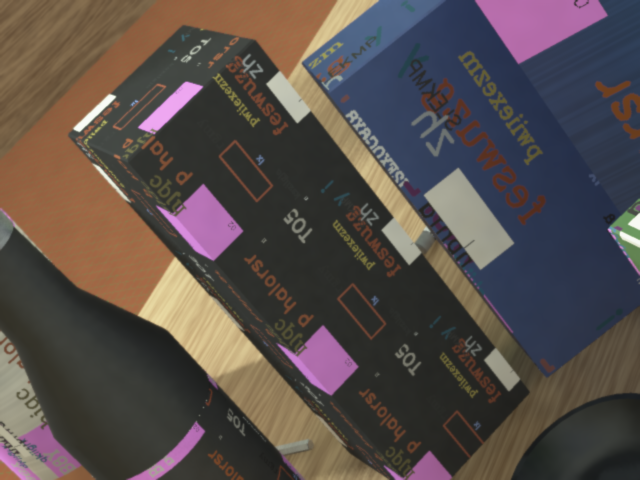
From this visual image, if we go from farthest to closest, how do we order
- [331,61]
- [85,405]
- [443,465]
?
[443,465] > [331,61] > [85,405]

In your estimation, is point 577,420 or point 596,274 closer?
point 577,420

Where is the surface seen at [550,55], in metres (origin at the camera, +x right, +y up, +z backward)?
(0.074, 0.059, -0.502)

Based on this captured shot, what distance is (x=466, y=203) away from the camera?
2.078 ft

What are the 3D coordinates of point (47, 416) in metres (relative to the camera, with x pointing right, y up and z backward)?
(-0.103, -0.067, -0.590)

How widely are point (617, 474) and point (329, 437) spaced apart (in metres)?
0.178

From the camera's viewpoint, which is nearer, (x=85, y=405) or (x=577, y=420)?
(x=85, y=405)

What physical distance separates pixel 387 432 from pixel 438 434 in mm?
25

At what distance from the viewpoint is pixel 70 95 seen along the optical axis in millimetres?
4417

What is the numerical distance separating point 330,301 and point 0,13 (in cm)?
386.5

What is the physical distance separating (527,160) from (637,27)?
0.472ft

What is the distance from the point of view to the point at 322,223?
2.006 ft

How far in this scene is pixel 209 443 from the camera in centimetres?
59.6

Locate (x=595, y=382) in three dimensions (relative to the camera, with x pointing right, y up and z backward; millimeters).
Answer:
(116, -60, -656)

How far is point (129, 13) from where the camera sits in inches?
178.55

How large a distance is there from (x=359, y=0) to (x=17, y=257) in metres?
0.594

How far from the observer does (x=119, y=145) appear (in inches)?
23.01

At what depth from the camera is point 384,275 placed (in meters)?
0.630

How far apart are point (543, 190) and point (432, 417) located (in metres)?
0.106

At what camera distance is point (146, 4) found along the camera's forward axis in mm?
4561

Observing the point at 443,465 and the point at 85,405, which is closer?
the point at 85,405

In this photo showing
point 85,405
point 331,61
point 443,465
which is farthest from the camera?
point 443,465

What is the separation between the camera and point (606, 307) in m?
0.671
